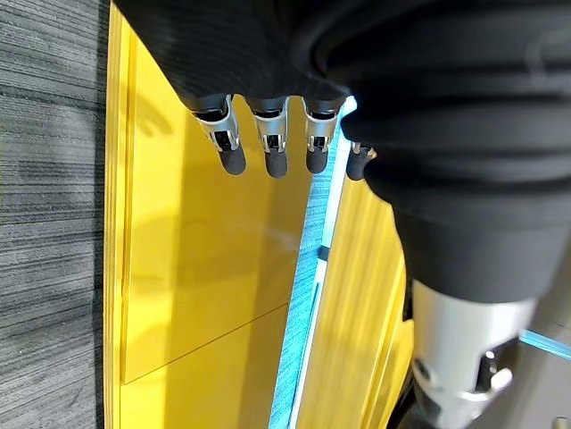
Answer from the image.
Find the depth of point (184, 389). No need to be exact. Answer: About 64 centimetres from the camera.
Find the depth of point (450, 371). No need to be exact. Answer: About 7 centimetres from the camera.
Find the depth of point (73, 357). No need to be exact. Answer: About 59 centimetres from the camera.
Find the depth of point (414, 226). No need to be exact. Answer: About 6 centimetres from the camera.
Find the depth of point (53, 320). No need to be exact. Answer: About 54 centimetres from the camera.
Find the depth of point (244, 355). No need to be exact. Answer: About 80 centimetres from the camera.
